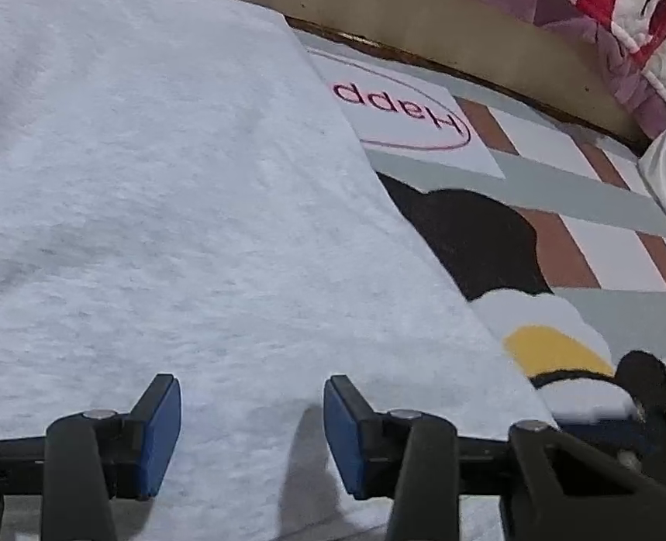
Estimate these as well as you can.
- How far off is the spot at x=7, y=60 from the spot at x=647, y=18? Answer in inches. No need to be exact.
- roughly 21 inches
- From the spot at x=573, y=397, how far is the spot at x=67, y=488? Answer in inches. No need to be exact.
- roughly 11 inches
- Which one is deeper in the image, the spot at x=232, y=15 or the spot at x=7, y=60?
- the spot at x=232, y=15
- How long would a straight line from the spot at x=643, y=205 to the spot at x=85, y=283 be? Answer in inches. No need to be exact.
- roughly 22 inches
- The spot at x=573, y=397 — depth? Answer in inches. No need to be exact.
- roughly 11 inches
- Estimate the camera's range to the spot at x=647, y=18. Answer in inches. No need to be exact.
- roughly 18 inches
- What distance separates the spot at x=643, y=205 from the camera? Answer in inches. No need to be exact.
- roughly 22 inches
